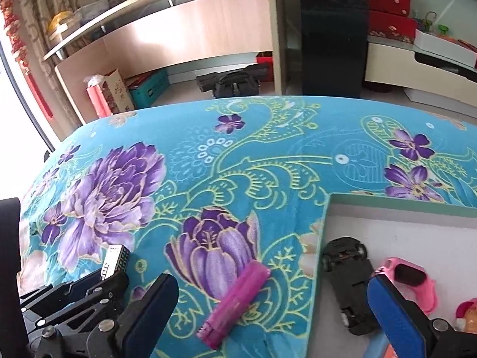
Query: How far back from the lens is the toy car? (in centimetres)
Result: Approx. 15.0 cm
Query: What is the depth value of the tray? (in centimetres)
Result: Approx. 17.0 cm
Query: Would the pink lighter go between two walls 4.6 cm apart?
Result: Yes
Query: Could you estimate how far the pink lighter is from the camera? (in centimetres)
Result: Approx. 17.0 cm
